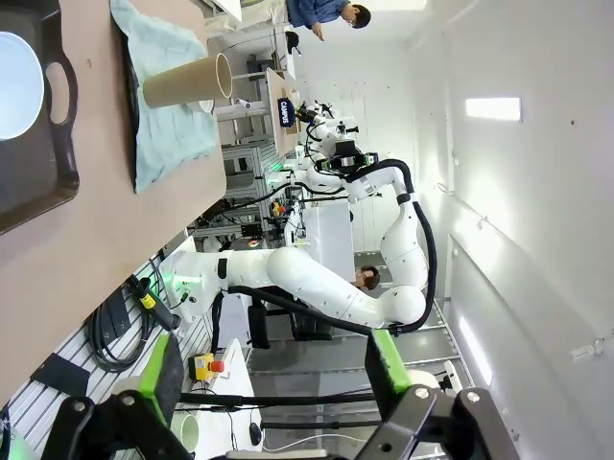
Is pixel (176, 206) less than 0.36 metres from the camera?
no
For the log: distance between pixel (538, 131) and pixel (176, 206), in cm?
~230.4 centimetres
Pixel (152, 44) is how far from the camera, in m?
~0.592 metres
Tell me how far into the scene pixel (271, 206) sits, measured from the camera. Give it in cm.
~247.5 centimetres
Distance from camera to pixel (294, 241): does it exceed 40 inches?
yes
